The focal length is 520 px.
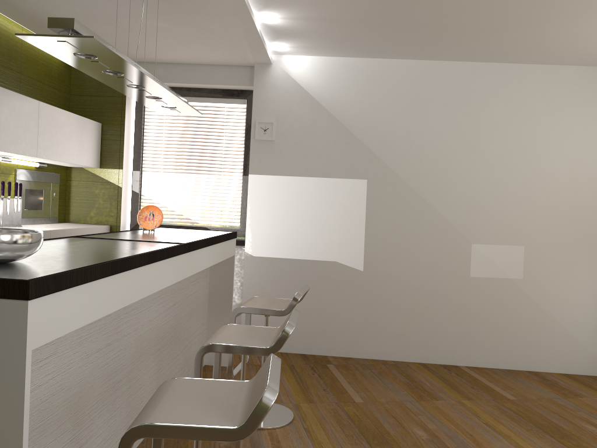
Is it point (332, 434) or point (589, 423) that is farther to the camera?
point (589, 423)

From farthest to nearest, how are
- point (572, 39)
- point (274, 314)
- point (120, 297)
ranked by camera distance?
point (572, 39) → point (274, 314) → point (120, 297)

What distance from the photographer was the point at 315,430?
126 inches

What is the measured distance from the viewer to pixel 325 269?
15.7 ft

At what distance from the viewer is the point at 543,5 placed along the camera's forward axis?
334 centimetres

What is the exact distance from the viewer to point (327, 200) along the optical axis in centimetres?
477

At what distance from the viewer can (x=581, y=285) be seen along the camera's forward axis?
463cm

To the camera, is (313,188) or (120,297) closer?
(120,297)

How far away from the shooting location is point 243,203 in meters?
5.09

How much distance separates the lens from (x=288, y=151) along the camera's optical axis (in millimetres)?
4776

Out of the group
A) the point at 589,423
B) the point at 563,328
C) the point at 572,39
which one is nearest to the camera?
the point at 589,423

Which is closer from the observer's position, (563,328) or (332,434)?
(332,434)

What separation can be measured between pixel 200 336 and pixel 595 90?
4.02m

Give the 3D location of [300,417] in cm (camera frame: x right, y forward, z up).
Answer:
(1, 337, -126)

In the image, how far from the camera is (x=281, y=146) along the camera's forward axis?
15.7ft

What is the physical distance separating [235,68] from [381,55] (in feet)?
4.48

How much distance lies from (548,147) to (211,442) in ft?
12.3

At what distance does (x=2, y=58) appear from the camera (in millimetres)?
3989

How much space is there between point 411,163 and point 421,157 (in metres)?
0.11

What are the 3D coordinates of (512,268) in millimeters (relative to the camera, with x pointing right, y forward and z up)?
(1935, 4669, -398)

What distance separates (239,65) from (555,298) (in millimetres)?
3596

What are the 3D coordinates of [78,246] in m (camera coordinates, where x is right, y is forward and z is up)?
(-1.02, 2.39, -0.10)

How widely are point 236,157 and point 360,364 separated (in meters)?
2.29
